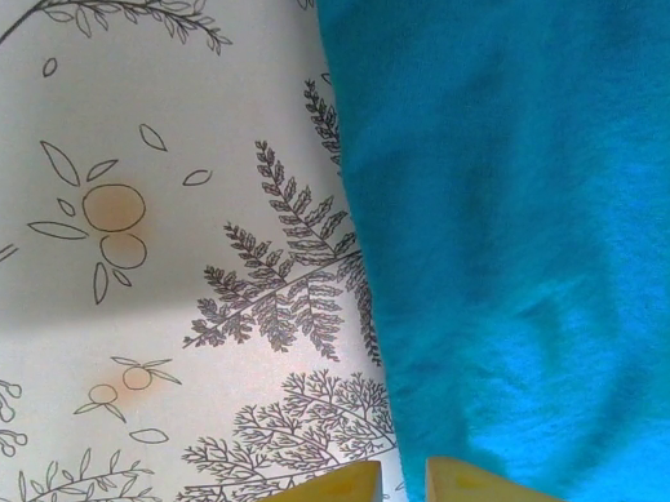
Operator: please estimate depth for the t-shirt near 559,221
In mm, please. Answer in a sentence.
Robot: That's 130 mm.
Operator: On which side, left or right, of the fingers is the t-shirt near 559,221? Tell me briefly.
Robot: Right, judging by the image.
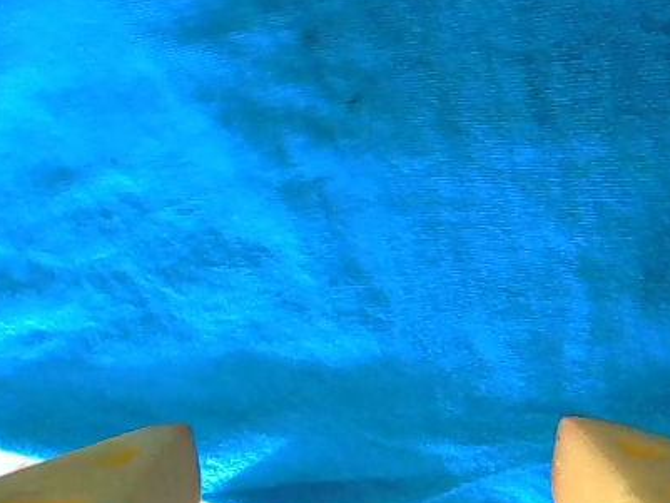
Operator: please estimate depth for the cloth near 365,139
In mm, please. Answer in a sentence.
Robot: That's 127 mm.
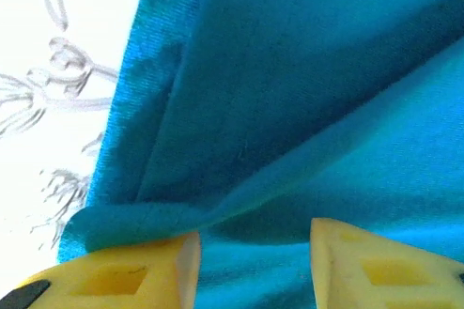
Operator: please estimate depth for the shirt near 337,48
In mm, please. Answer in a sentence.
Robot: That's 84 mm.
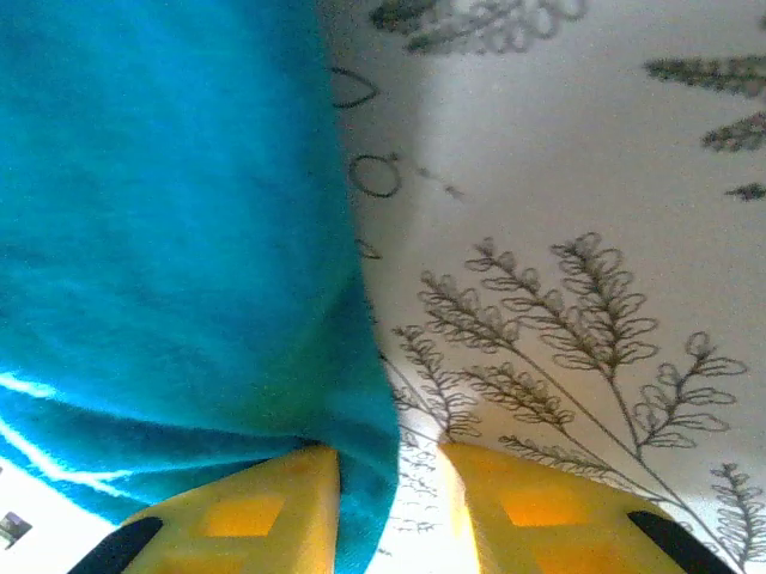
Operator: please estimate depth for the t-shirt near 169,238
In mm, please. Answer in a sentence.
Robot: That's 64 mm.
